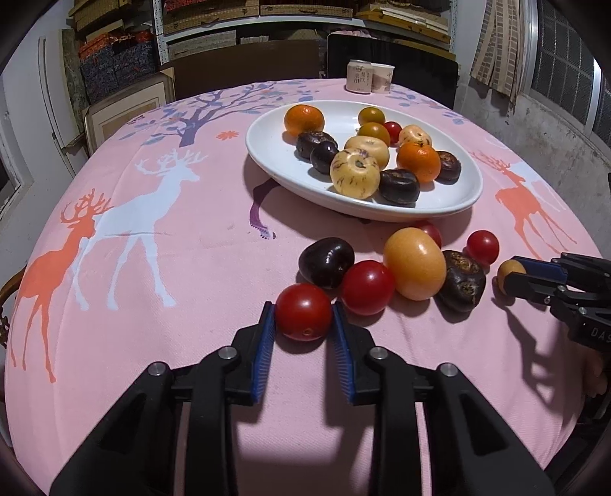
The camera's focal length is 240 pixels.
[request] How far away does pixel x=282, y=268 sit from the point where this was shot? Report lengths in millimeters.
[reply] That's 156 millimeters.
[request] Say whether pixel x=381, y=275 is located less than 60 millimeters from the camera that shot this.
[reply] No.
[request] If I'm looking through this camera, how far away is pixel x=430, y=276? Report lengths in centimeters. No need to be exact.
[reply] It's about 12 centimeters away.
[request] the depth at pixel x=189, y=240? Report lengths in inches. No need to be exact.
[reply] That's 7 inches.
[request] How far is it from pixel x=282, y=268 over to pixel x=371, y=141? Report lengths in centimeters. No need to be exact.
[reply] 14 centimeters or so.
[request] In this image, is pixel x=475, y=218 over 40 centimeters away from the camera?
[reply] No.
